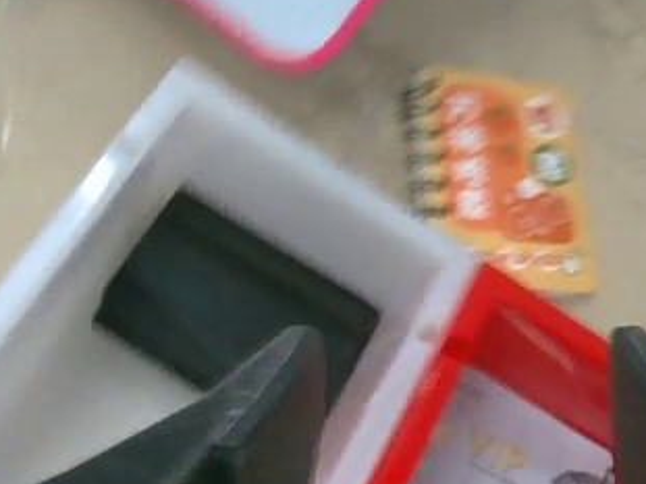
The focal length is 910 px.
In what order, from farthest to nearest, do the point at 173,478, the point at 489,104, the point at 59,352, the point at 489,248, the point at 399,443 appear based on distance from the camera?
the point at 489,104, the point at 489,248, the point at 59,352, the point at 399,443, the point at 173,478

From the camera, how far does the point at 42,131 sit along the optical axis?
36.9 centimetres

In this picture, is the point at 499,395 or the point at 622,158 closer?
the point at 499,395

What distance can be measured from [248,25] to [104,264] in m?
0.108

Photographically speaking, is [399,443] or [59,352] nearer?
[399,443]

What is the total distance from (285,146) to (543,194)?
150mm

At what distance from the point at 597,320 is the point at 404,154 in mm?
116

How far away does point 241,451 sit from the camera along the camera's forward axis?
4.12 inches

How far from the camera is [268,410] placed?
11.6 cm

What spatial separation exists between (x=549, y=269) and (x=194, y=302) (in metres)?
0.155

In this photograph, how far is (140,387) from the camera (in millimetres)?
343

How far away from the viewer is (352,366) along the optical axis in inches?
13.67

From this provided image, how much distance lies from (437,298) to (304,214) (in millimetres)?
58

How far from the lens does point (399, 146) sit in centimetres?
40.7

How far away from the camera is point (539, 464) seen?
355 millimetres

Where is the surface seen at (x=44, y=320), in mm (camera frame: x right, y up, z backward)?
(-86, -25, -302)

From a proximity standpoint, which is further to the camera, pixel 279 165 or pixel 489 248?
pixel 489 248

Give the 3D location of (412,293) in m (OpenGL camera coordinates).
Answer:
(0.033, -0.019, -0.326)

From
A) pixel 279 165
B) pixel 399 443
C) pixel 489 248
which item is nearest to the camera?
pixel 399 443

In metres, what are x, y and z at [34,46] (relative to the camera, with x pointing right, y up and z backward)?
(-0.111, 0.077, -0.379)

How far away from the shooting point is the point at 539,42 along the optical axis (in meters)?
0.448

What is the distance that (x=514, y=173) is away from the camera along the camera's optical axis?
0.404 m
